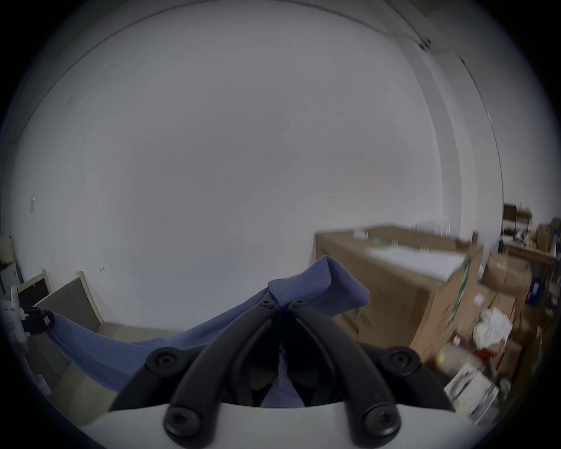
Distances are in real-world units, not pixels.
A straight line from the spot at pixel [400, 287] to the spot at pixel [254, 265] would be 62cm long.
Given the spot at pixel [332, 199] and the spot at pixel [400, 287], the farther one from the lens is the spot at pixel [332, 199].
The camera sees the spot at pixel [216, 172] at a depth of 68cm.
In the real scene, the spot at pixel [276, 215] and the spot at pixel [159, 107] are separated by 86cm, point to point.
The depth of the spot at pixel [276, 215] is 76cm.
From the viewpoint of this photo, the spot at pixel [159, 107] is 56cm away.
Seen from the camera, the spot at pixel [217, 157] lies at a depth of 67cm.
